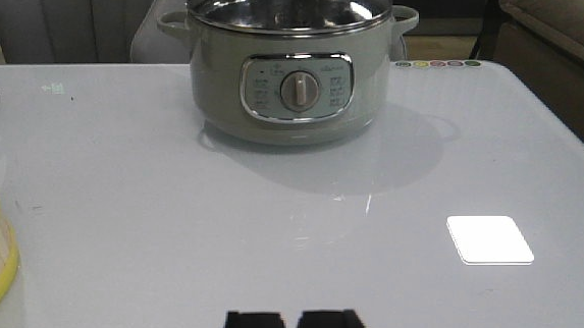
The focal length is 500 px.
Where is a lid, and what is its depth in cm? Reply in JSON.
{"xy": [252, 6], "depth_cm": 65.5}
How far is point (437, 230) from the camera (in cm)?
47.2
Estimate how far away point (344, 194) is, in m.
0.523
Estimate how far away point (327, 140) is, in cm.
58.2
